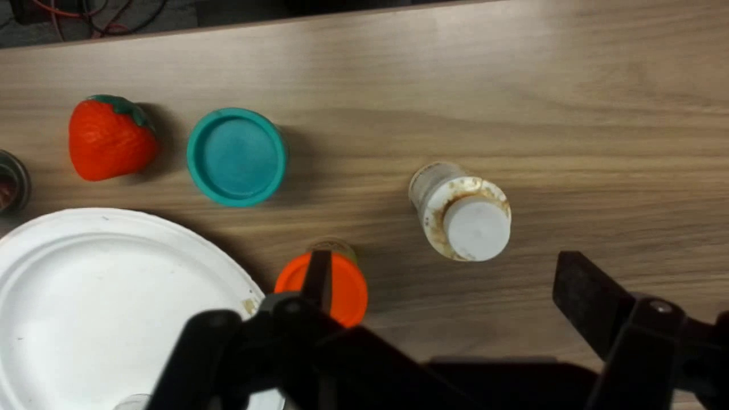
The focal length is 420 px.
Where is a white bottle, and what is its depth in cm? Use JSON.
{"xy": [462, 204], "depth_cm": 17.9}
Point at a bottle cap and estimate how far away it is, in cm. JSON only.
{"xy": [476, 224], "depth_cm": 17.8}
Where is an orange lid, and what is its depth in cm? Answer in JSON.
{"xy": [348, 309], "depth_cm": 23.2}
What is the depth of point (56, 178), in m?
0.273
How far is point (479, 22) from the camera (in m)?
0.250
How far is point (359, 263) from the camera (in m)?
0.283
